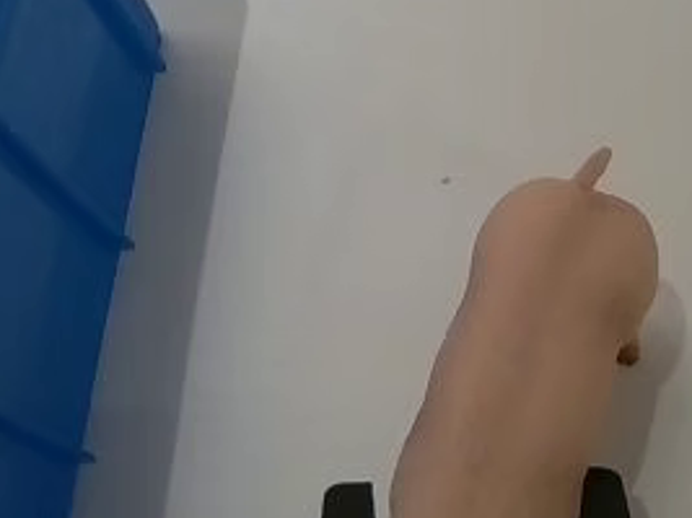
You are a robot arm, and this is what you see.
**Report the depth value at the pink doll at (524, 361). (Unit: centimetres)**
14.9 centimetres

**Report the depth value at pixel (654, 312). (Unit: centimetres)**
20.0 centimetres

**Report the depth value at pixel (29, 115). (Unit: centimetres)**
19.3 centimetres

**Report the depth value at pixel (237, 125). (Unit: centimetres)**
24.2 centimetres

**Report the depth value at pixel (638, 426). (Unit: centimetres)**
19.2 centimetres

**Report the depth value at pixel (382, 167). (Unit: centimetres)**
22.8 centimetres

